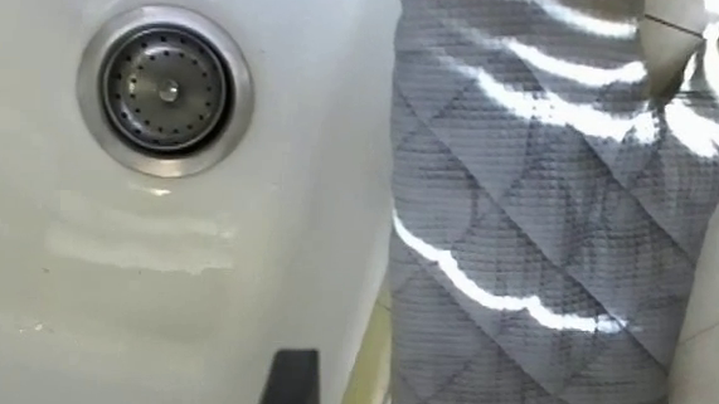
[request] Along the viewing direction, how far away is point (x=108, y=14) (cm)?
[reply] 61.4 cm.
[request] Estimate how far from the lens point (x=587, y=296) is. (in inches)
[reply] 17.9 in.
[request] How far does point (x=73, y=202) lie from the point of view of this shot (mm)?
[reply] 641 mm.
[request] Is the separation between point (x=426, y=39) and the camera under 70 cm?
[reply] Yes.
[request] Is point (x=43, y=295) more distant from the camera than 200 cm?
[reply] No.
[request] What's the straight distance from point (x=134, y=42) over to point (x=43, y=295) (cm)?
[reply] 18.8 cm.
